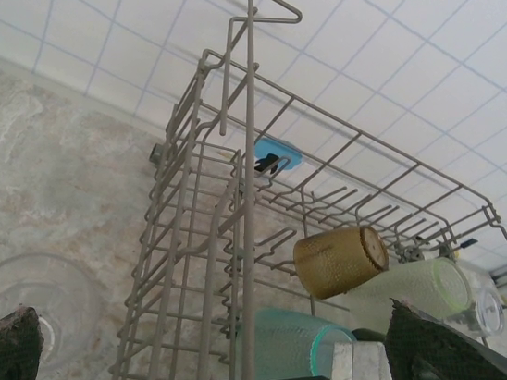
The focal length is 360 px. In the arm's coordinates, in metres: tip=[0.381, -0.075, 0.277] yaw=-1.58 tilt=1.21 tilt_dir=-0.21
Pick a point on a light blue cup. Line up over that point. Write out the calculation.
Light blue cup: pixel (299, 342)
Going straight down, the gripper lands: below the picture
Offset right in the picture ≈ 0.161 m
Offset up in the picture ≈ 0.062 m
Picture right, in the arm's axes = (cos(yaw), sin(yaw)) = (cos(-1.58), sin(-1.58)) = (-0.009, -1.000)
Picture up, in the arm's axes = (-sin(yaw), cos(yaw)) = (1.000, -0.009)
Move = offset right × picture right + offset up × picture up = 0.161 × (-0.009, -1.000) + 0.062 × (1.000, -0.009) = (0.061, -0.162) m
Target = tip + move = (0.381, -0.075) + (0.061, -0.162) = (0.442, -0.237) m
Length of the move = √(0.061² + (-0.162)²) = 0.173 m
Lined up before the move (within 0.02 m)? 0.173 ≥ 0.02, so no
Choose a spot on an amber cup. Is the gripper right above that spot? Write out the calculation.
Amber cup: pixel (340, 260)
Going straight down, the gripper lands: below the picture
Offset right in the picture ≈ 0.225 m
Offset up in the picture ≈ 0.152 m
Picture right, in the arm's axes = (cos(yaw), sin(yaw)) = (cos(-1.58), sin(-1.58)) = (-0.009, -1.000)
Picture up, in the arm's axes = (-sin(yaw), cos(yaw)) = (1.000, -0.009)
Move = offset right × picture right + offset up × picture up = 0.225 × (-0.009, -1.000) + 0.152 × (1.000, -0.009) = (0.150, -0.226) m
Target = tip + move = (0.381, -0.075) + (0.150, -0.226) = (0.531, -0.301) m
Length of the move = √(0.150² + (-0.226)²) = 0.271 m
Lined up (within 0.02 m)? 0.271 ≥ 0.02, so no
